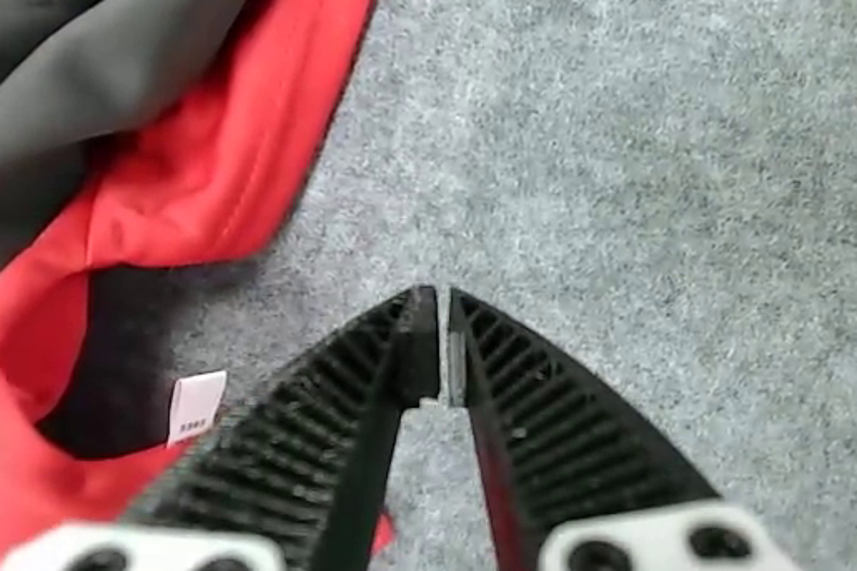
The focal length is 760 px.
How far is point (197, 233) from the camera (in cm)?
17.1
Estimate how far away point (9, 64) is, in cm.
16.5
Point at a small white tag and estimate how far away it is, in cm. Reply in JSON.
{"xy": [195, 398], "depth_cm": 16.6}
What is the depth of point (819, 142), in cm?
18.7
